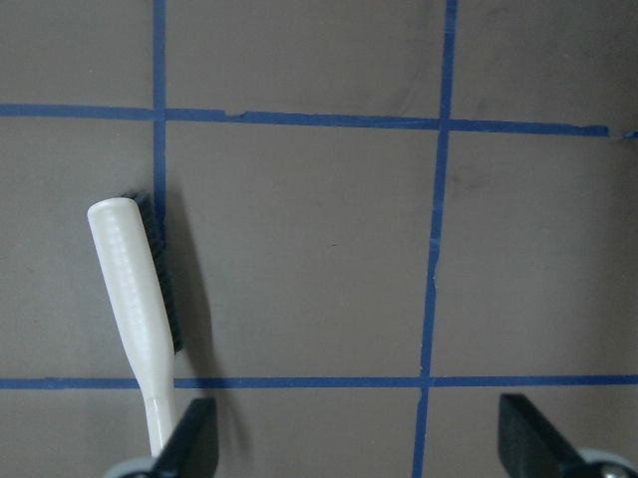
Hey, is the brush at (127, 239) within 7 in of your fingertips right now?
No
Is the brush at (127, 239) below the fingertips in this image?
No
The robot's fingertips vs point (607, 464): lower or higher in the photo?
Higher
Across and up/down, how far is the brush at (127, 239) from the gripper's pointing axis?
Left by 6.2 in, then up by 1.5 in
